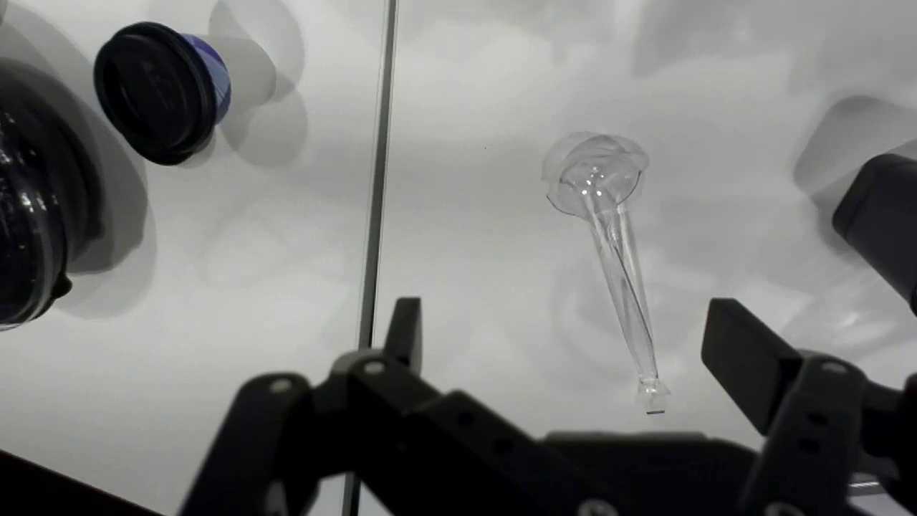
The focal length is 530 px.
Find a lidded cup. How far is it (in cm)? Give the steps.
Position in the image: (155, 93)
Opposite edges: (116, 127), (210, 46)
Span in pixels = √((210 - 116)² + (127 - 46)²) = 124 px
Physical span ≈ 7.9 cm
Depth = focal length × physical span / span in pixels = 530 × 7.9 / 124 = 33.8 cm
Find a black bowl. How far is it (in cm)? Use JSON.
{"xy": [29, 229], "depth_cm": 40.9}
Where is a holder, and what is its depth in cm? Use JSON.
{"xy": [884, 223], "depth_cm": 29.2}
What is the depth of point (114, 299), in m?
0.560
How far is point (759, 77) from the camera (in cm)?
32.6
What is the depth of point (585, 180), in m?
0.378
